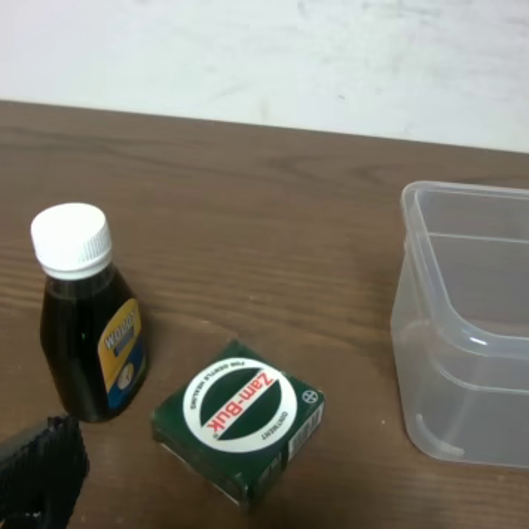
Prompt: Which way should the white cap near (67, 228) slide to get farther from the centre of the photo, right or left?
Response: left

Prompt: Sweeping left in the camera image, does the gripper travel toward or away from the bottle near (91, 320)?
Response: toward

